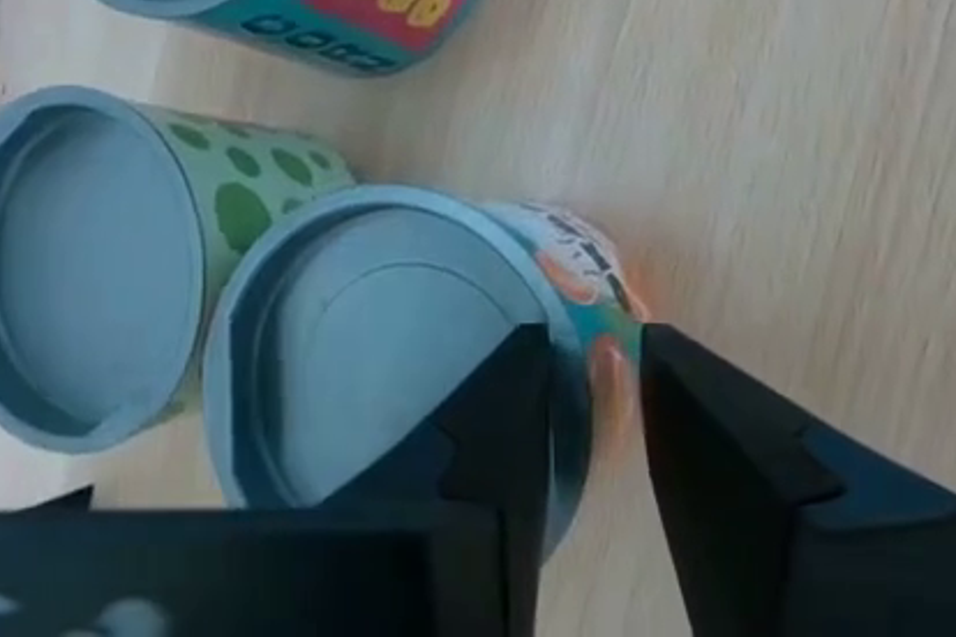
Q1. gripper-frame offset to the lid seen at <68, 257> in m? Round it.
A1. 0.09 to the left; 0.00 up; 0.03 forward

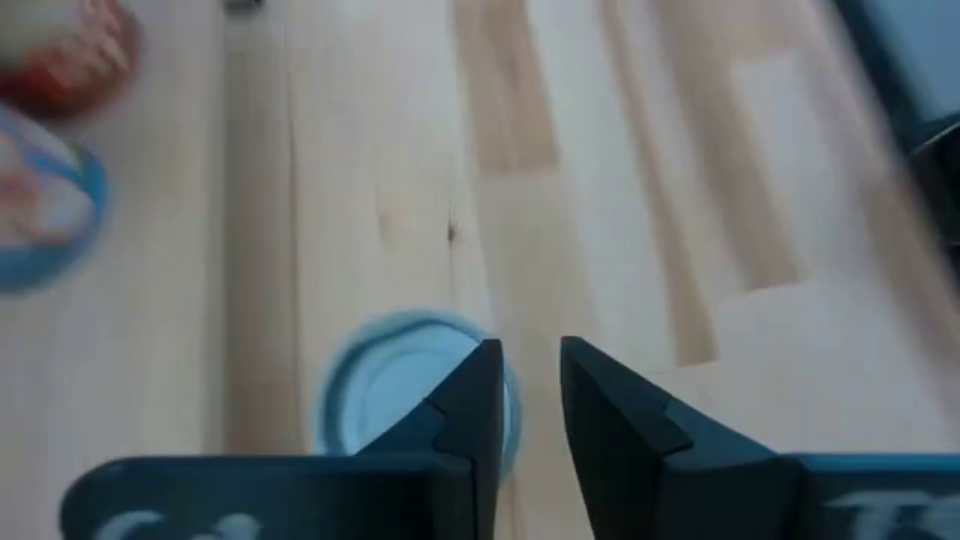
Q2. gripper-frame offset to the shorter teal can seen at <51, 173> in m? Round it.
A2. 0.17 to the left; 0.03 up; 0.08 forward

